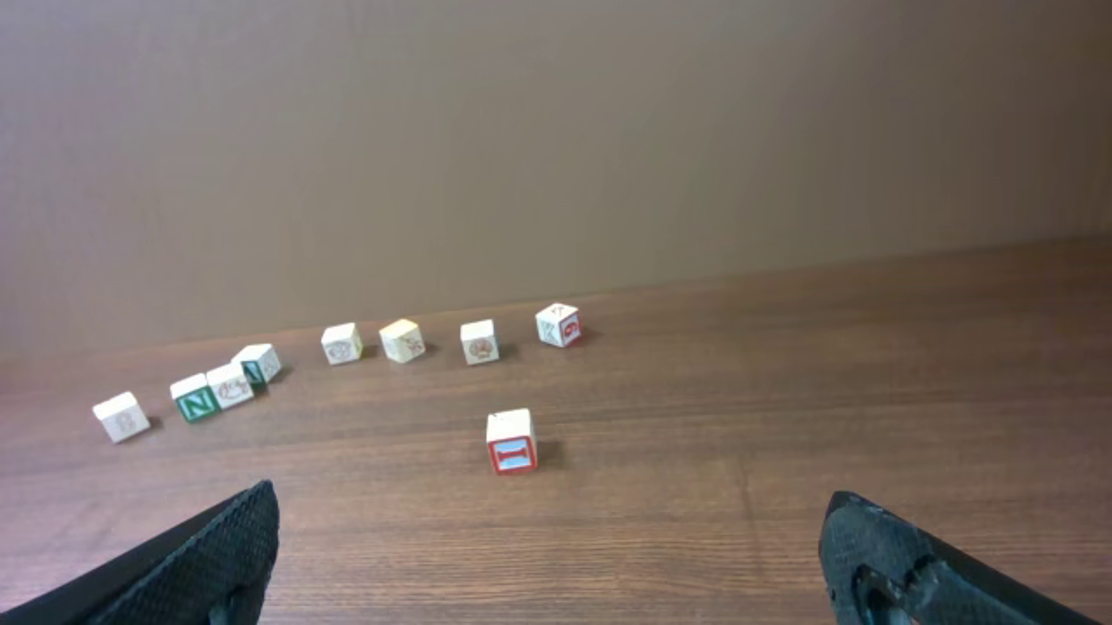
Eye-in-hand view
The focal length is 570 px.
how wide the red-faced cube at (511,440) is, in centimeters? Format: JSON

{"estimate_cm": 3.0}

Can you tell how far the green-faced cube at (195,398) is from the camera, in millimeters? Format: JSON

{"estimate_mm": 510}

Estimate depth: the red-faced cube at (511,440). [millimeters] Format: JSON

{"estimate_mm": 371}

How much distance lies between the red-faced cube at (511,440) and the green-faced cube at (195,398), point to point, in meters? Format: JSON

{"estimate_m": 0.329}

